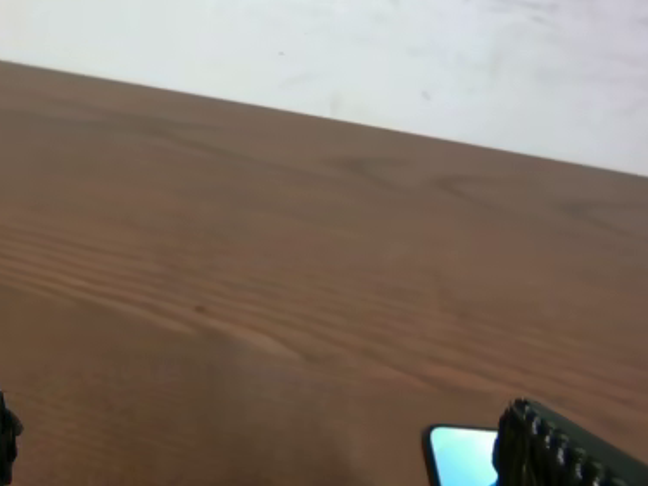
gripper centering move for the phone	9.9cm right, 14.2cm down.
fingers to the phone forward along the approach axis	13.0cm.
